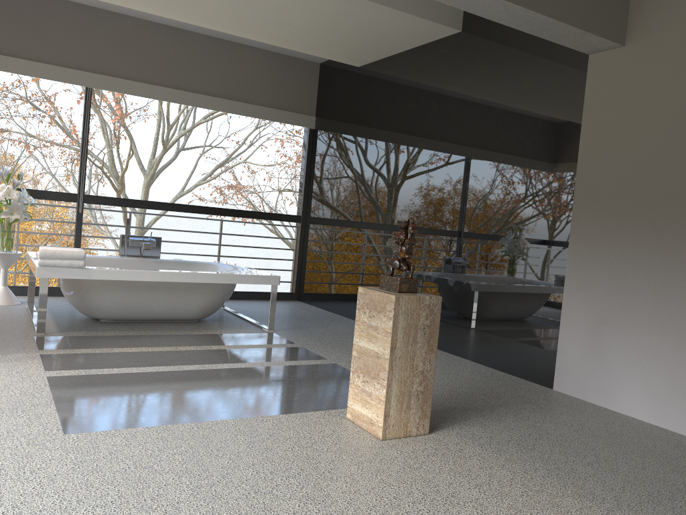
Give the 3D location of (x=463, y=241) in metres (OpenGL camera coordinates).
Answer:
(1.01, 0.08, -5.01)

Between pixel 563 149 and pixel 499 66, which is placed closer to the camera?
pixel 563 149

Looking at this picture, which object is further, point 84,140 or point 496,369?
point 84,140

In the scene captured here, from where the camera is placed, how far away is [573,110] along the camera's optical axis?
163 inches

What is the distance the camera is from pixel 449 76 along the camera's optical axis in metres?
5.28

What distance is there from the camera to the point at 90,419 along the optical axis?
276 centimetres

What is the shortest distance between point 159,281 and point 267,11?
248 centimetres

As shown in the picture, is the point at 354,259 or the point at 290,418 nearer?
the point at 290,418

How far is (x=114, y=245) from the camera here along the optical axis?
19.6 m

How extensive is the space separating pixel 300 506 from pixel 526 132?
11.0 feet

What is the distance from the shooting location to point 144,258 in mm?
5879

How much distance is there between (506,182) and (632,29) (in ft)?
4.42

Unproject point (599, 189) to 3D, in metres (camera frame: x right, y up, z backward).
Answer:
(1.69, 0.41, -3.92)

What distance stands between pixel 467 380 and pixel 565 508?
6.24 ft

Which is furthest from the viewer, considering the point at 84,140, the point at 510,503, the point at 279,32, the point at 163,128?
the point at 163,128

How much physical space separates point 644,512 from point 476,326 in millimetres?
2547

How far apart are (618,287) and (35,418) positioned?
3356 mm

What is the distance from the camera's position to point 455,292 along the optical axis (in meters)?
5.05

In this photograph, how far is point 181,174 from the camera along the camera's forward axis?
8.40 metres

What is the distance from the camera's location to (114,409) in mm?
2924

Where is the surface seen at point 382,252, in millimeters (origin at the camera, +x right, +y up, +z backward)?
(404, -9, -6021)

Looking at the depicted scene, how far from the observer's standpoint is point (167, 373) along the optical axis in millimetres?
3662

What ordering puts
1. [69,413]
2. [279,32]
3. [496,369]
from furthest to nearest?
[279,32]
[496,369]
[69,413]
